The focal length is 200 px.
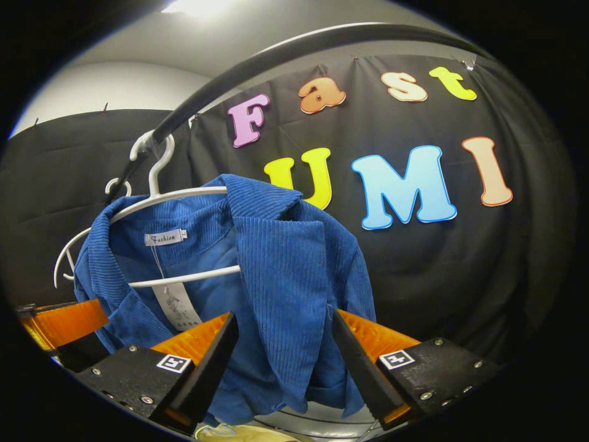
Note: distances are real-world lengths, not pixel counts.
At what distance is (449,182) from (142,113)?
1.696 m

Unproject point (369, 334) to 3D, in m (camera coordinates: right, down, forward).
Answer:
(0.050, 0.082, 0.101)

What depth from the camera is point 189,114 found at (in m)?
0.122

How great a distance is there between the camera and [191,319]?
0.651 feet

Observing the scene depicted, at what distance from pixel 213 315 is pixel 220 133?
3.554 feet

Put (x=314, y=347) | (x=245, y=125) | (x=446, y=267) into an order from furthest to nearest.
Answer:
(x=245, y=125), (x=446, y=267), (x=314, y=347)

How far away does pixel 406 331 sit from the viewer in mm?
648

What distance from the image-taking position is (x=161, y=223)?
7.45 inches

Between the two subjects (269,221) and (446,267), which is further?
(446,267)

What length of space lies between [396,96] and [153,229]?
956 millimetres

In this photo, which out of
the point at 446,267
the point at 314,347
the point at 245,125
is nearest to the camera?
the point at 314,347

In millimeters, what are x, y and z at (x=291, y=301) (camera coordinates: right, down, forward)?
(-2, 75, 152)

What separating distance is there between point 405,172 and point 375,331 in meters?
0.696

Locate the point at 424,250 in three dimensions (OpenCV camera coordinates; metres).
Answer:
(0.486, 0.121, 0.615)

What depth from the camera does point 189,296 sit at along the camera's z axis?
20.2cm

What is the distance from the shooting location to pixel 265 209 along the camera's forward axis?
0.539 feet

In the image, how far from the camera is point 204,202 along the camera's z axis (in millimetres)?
210

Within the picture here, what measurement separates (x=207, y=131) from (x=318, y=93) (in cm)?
69.3

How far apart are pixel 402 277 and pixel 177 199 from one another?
0.773 m

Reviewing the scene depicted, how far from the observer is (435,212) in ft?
1.932

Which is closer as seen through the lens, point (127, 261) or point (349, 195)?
point (127, 261)

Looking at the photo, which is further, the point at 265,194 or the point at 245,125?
the point at 245,125

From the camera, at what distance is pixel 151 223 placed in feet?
0.603
